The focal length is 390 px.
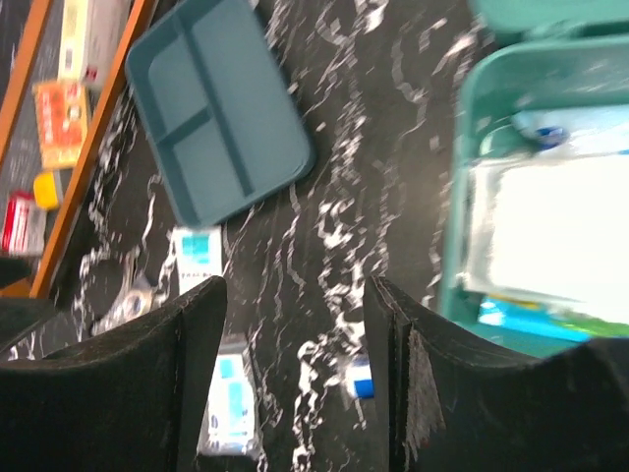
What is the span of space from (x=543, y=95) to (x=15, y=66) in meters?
0.61

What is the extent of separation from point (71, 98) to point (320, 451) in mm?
488

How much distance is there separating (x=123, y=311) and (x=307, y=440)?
254mm

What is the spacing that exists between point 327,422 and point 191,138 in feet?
1.04

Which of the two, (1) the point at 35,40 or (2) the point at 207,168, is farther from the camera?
(1) the point at 35,40

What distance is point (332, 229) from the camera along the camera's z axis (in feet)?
1.15

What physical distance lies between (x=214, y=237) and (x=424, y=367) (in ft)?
1.14

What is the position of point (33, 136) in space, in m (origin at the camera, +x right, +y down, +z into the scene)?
(-0.371, -0.137, 0.505)

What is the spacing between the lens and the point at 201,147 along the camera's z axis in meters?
0.40

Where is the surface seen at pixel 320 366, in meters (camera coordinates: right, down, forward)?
(0.005, 0.117, 0.359)

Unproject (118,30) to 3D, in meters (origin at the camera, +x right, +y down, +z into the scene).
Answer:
(-0.217, -0.229, 0.421)

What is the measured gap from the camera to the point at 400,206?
325mm

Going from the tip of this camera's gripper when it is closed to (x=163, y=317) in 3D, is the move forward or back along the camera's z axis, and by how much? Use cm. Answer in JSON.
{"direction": "back", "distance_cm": 5.2}

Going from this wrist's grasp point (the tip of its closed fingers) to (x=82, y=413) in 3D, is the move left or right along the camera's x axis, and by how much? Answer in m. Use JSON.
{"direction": "left", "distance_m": 0.025}

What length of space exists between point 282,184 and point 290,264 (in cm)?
7.7

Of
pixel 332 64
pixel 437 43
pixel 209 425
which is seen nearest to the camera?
pixel 437 43

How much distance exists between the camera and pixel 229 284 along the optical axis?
0.40 metres

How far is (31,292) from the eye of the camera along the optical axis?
485 millimetres

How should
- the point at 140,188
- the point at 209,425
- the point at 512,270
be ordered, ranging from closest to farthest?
the point at 512,270 → the point at 209,425 → the point at 140,188

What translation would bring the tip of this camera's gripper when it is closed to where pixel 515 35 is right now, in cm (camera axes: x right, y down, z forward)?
(10.4, -11.4, 3.3)

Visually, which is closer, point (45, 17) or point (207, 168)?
point (207, 168)

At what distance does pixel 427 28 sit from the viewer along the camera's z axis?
31.1 centimetres

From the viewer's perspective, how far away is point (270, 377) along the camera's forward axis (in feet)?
1.25

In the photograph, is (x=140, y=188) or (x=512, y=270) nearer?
(x=512, y=270)

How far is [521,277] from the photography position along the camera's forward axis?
24.5 centimetres

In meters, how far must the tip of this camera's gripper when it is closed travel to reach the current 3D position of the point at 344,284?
0.20

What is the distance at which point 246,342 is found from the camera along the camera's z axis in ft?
1.27
